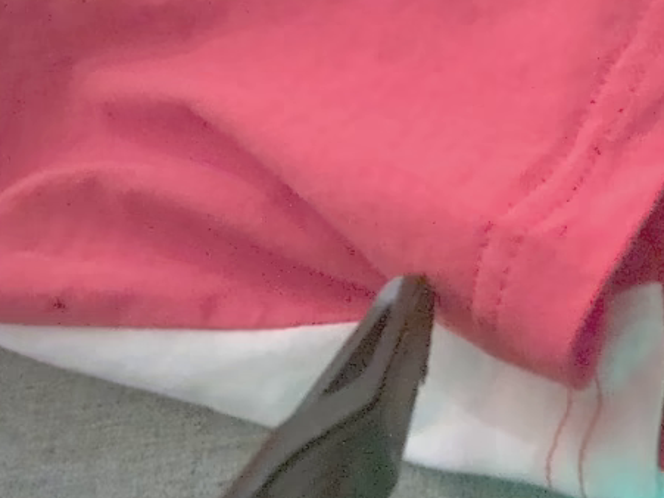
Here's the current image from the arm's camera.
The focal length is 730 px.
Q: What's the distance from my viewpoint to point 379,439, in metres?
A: Around 0.087 metres
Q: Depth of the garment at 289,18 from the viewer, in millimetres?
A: Around 153 millimetres
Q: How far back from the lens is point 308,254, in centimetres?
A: Around 14.0 centimetres
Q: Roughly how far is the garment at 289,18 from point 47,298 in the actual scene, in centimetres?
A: Around 7.0 centimetres
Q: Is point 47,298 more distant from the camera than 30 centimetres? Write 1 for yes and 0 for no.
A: 0
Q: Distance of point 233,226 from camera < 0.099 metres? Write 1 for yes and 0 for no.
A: 0
